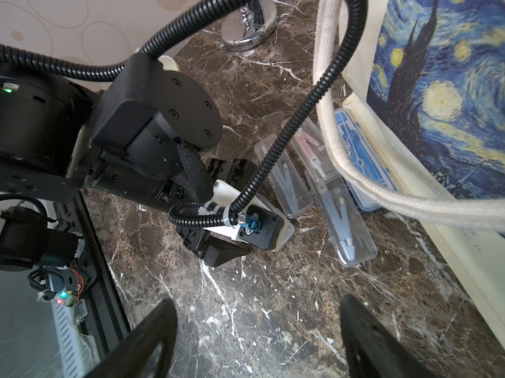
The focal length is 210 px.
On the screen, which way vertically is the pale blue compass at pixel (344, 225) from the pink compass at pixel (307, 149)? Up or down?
down
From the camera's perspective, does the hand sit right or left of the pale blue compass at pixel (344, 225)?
left
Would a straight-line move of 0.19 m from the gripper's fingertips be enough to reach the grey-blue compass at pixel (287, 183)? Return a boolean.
false
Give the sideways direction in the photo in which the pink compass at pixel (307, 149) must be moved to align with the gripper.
left
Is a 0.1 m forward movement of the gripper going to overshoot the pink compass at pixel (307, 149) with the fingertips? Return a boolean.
false
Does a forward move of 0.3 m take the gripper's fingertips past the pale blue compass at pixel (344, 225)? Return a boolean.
true
